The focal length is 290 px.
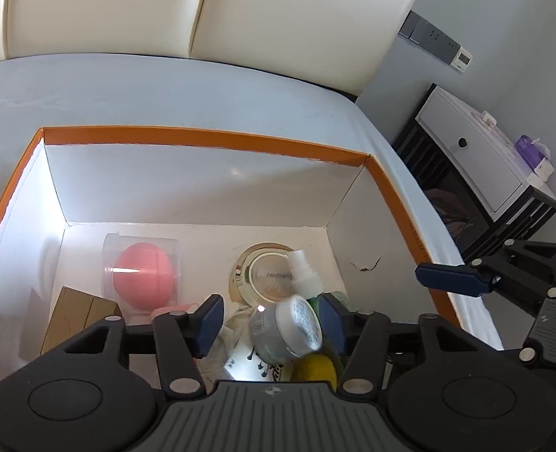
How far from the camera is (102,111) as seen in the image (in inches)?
13.98

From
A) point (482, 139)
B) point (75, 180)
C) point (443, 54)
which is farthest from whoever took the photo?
point (443, 54)

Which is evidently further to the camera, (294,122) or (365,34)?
(365,34)

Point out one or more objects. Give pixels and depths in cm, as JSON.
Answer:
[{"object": "small jar", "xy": [290, 327], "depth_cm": 13.8}, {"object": "orange-rimmed box", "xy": [208, 136], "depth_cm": 21.1}]

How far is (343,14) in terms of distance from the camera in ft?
1.692

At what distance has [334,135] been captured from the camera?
1.672 feet

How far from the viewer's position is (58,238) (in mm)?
217

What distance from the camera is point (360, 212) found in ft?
0.923

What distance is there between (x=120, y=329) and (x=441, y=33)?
100.5cm

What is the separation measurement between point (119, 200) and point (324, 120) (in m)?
0.421

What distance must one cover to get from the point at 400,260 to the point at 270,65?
0.554 metres

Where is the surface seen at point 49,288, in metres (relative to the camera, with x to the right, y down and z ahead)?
(-0.193, 0.052, 0.190)

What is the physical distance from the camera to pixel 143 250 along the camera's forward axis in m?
0.203

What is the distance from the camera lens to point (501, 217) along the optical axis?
59.0cm

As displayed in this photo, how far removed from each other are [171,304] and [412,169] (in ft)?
3.636

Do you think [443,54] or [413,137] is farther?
[413,137]

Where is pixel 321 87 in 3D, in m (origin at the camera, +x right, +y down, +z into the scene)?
(0.106, -0.337, 0.657)

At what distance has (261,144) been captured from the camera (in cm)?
22.9
